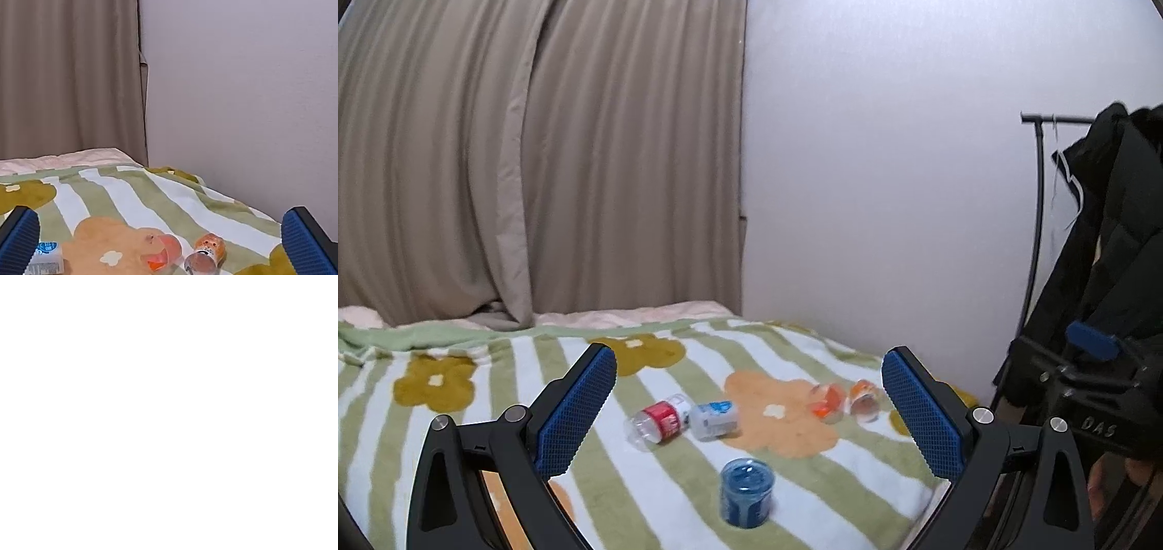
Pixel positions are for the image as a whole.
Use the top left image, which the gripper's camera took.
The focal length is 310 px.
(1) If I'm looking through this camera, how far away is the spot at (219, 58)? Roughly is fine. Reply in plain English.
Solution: I'd say 98cm.
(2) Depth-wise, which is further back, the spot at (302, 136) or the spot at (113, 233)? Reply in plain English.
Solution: The spot at (302, 136) is the farther one.
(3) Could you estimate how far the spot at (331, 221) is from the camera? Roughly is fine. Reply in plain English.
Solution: 70cm or so.
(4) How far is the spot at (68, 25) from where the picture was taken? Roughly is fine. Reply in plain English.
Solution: 126cm from the camera.
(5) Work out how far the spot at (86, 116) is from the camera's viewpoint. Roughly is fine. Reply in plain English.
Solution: 139cm from the camera.
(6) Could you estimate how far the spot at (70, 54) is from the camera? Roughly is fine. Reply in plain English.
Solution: Roughly 129cm.
